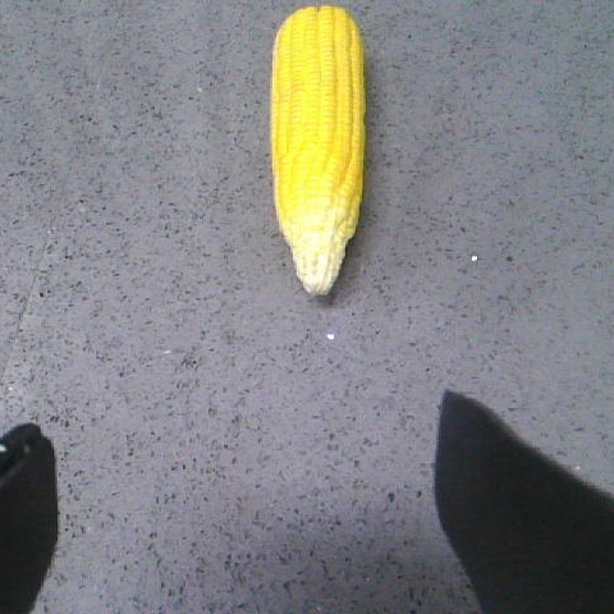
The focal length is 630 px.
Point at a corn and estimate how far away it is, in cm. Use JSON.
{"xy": [316, 95], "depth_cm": 32.0}
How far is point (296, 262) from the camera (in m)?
0.291
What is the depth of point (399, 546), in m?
0.248
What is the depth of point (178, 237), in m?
0.330
